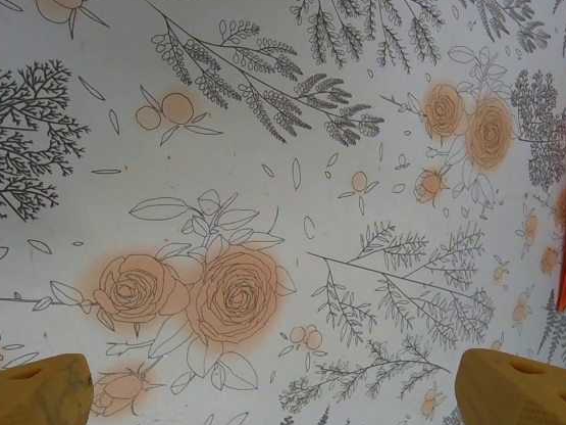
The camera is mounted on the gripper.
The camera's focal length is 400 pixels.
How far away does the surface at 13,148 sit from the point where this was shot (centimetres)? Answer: 12
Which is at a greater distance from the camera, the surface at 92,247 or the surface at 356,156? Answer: surface at 356,156
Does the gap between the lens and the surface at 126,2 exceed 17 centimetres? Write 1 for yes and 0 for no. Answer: 0
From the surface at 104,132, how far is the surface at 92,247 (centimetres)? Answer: 4
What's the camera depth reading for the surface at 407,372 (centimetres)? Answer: 23
